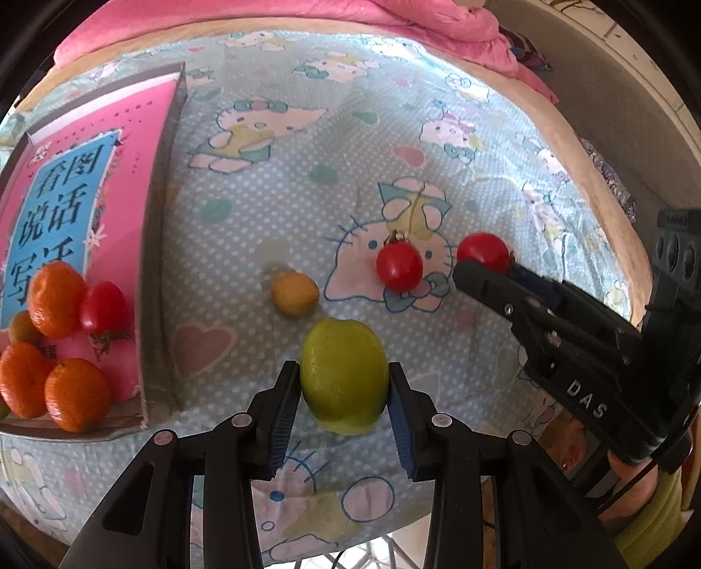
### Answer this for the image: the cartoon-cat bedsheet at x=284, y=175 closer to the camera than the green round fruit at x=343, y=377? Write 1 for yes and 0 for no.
0

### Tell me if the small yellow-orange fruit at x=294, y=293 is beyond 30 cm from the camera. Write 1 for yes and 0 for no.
0

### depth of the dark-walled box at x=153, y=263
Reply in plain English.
Maybe 11.3 cm.

